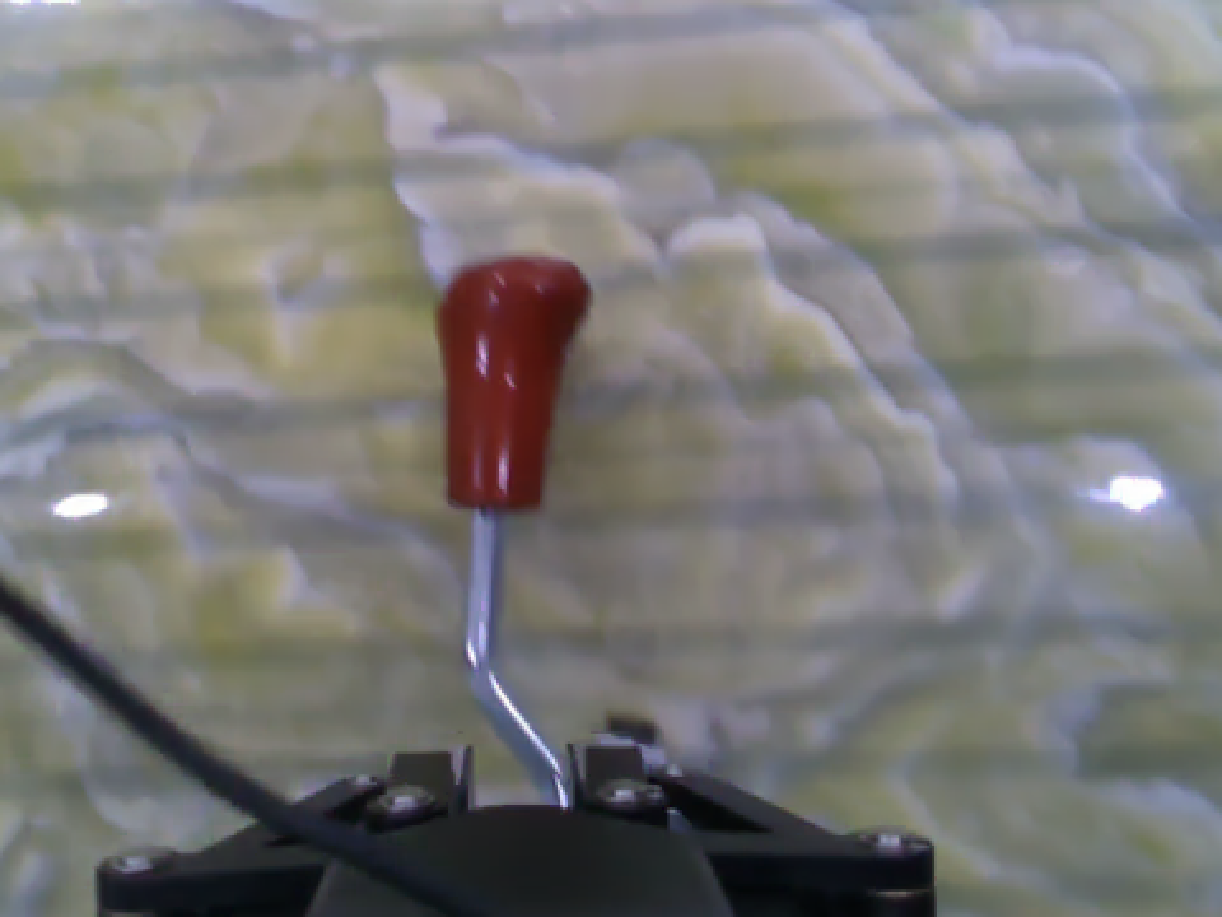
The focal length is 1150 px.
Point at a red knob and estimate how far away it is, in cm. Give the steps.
Location: (515, 301)
Edge pixels: (514, 258), (514, 508)
Size in the image = 508 - 258 = 250 px
Actual size: about 7.2 cm
Distance = focal length * actual size / size in the image = 1150 * 7.2 / 250 = 33.1 cm
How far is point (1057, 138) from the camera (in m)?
0.365
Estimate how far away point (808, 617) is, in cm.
36.8
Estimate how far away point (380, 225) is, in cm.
38.7
